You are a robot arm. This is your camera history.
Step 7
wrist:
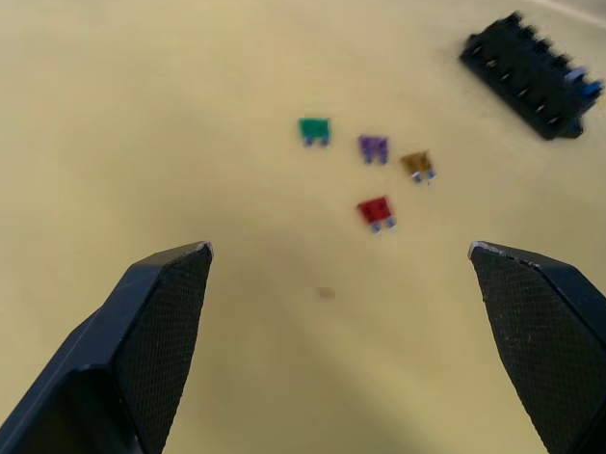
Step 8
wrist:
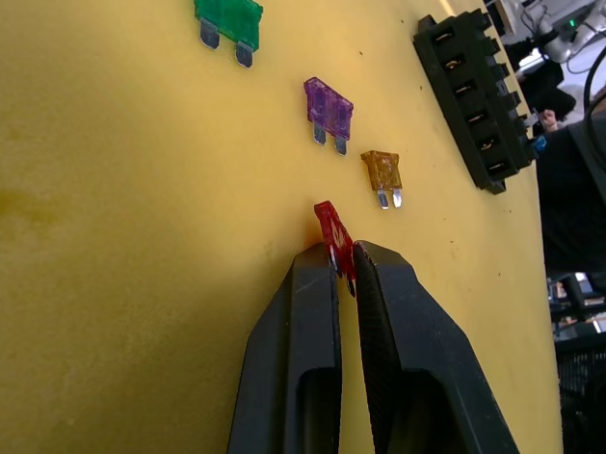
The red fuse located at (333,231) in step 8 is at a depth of 98 millimeters.
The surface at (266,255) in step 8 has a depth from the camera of 84 millimeters.
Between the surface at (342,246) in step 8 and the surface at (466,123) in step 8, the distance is 156 millimeters.
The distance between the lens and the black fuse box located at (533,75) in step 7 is 261 millimeters.
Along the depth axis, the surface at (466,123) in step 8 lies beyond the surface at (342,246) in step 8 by 115 millimeters.
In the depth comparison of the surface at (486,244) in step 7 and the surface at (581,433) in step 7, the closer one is the surface at (581,433) in step 7.
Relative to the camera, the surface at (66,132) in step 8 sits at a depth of 62 millimeters.
